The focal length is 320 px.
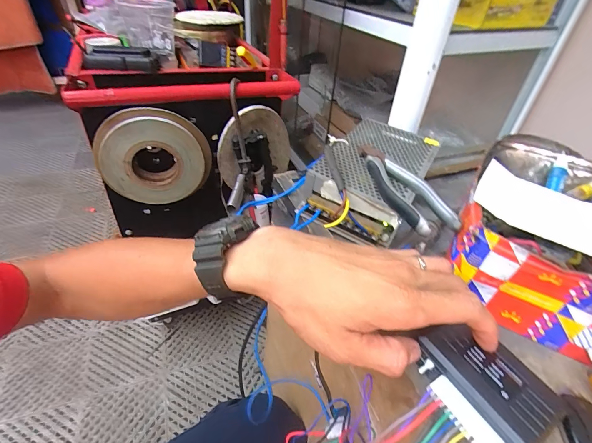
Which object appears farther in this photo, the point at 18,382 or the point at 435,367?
the point at 18,382

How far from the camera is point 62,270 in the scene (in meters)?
0.29

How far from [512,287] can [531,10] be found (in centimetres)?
46.6

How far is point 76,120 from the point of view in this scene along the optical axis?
173.8 cm

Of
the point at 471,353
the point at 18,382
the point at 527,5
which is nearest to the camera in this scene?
the point at 471,353

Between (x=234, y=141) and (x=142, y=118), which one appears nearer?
(x=142, y=118)

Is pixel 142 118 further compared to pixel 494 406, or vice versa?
pixel 142 118

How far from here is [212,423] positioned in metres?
0.51

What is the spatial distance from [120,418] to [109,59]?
0.81 m

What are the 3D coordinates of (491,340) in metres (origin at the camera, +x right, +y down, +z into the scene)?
(0.135, 0.083, 0.218)

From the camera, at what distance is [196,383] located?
2.799 feet

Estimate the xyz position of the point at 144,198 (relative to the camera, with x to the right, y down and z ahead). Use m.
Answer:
(-0.283, -0.043, 0.590)

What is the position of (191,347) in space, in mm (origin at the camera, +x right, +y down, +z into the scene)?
(-307, 371, 928)

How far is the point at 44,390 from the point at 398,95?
108.2cm

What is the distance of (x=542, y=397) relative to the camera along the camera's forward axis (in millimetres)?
210

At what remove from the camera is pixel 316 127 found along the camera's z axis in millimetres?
1068

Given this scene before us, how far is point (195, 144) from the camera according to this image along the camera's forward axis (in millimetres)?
550

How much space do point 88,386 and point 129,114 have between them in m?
0.74

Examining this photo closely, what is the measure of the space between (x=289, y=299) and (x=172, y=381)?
81.0cm

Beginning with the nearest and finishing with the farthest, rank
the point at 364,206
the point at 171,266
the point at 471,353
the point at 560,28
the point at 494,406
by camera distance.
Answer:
the point at 494,406 < the point at 471,353 < the point at 171,266 < the point at 364,206 < the point at 560,28

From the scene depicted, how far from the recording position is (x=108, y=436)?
75.2cm

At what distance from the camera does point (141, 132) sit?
50.5 cm

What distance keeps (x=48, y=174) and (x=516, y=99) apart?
5.948 ft
